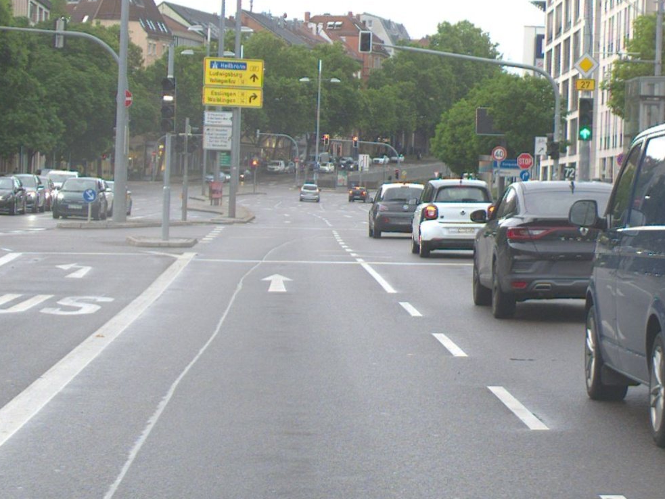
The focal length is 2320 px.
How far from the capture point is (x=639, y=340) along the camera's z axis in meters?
15.0

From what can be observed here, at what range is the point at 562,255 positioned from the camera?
2516 cm

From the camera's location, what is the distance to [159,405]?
53.3 ft

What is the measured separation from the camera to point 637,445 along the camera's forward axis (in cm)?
1431

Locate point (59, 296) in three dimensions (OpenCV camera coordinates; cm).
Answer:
(-363, 62, 3073)

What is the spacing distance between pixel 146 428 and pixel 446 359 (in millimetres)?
6689

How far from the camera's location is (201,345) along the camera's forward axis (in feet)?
72.6

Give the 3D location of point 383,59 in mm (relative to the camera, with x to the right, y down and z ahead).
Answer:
(1685, -6266, 76873)

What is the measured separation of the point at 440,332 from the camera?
81.7ft

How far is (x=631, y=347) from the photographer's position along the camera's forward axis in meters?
15.6

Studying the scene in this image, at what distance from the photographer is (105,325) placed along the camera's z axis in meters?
25.1

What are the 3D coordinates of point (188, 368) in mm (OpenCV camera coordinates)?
(-1212, 994, 19516)

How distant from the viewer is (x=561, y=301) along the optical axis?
25779 mm
